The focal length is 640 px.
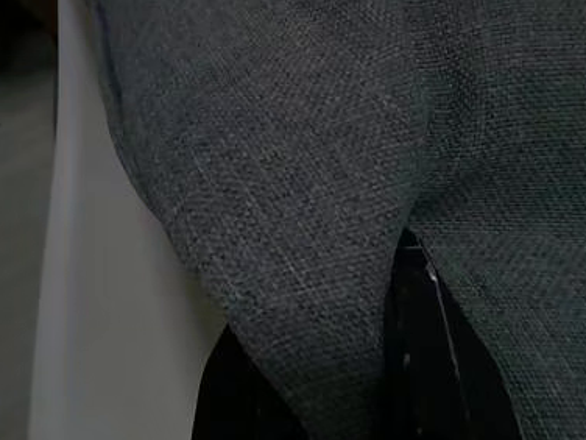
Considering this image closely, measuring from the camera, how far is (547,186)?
112 millimetres

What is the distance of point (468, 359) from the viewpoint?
7.4cm

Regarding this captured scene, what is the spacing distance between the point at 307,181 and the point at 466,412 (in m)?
0.03

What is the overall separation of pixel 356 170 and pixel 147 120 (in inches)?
1.62

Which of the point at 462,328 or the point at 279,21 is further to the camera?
the point at 279,21

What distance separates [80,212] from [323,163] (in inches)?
13.96

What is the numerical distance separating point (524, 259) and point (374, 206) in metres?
0.04

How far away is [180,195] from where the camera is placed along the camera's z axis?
89mm

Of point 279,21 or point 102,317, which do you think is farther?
point 102,317

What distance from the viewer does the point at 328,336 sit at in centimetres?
7.4

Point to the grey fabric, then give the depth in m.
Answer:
[410, 108], 0.097 m

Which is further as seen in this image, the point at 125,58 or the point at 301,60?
the point at 125,58

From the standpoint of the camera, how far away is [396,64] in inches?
3.95

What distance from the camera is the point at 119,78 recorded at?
131 mm

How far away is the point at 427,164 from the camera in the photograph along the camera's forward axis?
0.10 meters

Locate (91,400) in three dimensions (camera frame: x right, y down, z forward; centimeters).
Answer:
(-11.6, 10.3, 37.8)

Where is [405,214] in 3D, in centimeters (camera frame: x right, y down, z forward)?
(1.6, -0.1, 9.0)

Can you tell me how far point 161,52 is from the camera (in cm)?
11.8
